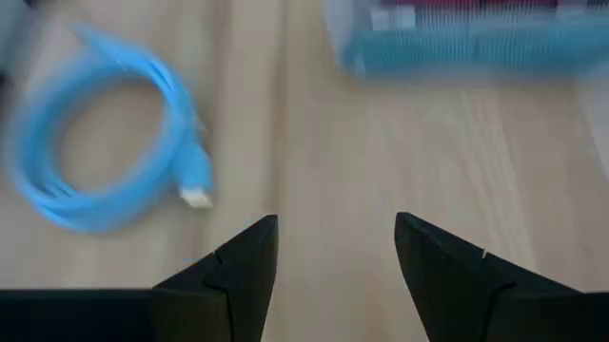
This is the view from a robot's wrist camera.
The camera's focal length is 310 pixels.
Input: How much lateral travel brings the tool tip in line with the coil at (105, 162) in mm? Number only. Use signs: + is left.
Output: 158
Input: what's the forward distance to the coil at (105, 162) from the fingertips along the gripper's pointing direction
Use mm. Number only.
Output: 117
